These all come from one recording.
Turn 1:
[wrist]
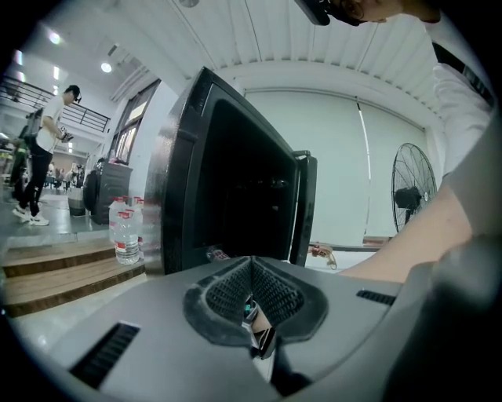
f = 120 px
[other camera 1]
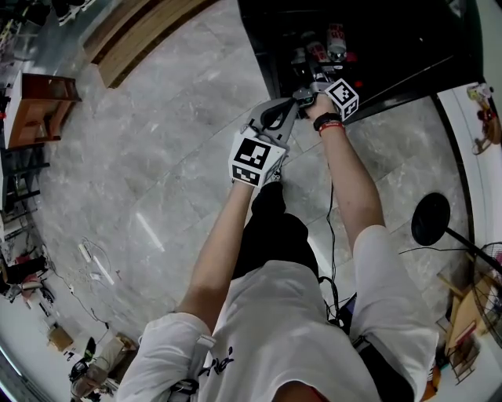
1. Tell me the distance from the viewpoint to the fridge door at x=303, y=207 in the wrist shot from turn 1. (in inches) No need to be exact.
17
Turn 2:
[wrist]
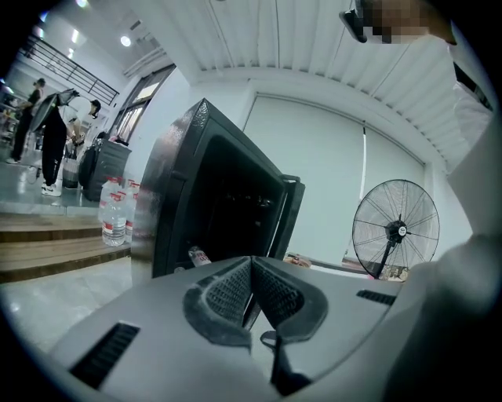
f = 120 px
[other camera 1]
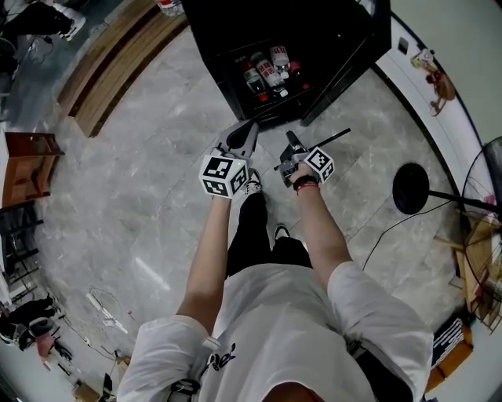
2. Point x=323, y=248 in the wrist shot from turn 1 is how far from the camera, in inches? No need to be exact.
51
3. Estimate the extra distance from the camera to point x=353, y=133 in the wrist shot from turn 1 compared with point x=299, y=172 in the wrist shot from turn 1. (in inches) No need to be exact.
35
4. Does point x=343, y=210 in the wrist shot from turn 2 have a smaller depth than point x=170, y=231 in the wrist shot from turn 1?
no
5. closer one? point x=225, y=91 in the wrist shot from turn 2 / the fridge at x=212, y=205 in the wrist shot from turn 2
fridge at x=212, y=205 in the wrist shot from turn 2
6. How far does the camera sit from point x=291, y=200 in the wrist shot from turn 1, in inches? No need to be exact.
17
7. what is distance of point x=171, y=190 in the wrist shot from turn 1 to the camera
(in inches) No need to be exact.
5
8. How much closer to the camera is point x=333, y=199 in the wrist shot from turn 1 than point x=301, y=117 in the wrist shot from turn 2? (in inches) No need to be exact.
10
